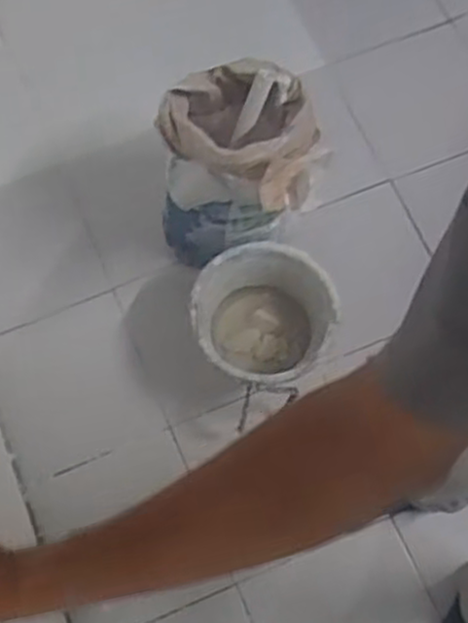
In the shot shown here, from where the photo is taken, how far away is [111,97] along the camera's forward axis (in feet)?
7.324

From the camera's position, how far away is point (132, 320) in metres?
1.575

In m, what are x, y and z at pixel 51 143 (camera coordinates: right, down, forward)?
(-0.524, -0.479, 2.218)

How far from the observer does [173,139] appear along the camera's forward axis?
129.0 cm

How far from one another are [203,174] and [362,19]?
3.101 ft

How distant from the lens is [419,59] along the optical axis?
1.945 m

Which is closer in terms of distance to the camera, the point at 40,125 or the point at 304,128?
the point at 304,128

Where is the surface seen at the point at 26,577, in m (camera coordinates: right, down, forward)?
(-0.122, 0.156, 0.444)

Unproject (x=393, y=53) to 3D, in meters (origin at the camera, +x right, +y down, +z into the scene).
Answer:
(0.381, -0.620, 1.943)

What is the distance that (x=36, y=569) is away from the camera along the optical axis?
44.7 cm

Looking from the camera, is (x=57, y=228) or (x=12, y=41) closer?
(x=57, y=228)

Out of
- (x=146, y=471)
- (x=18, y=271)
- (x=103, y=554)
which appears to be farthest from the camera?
(x=18, y=271)

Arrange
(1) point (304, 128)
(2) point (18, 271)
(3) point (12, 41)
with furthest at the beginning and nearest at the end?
(3) point (12, 41)
(2) point (18, 271)
(1) point (304, 128)

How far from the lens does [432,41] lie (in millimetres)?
1953

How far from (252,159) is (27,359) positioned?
674 mm

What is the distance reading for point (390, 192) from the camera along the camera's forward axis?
1.759 metres

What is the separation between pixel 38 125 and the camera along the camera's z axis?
2.165 m

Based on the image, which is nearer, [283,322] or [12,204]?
[283,322]

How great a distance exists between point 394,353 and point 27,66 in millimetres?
1938

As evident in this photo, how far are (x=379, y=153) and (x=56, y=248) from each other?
797 mm

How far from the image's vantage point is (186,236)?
151.4cm

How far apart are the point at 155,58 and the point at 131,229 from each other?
25.85 inches

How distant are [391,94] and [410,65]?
0.278 ft
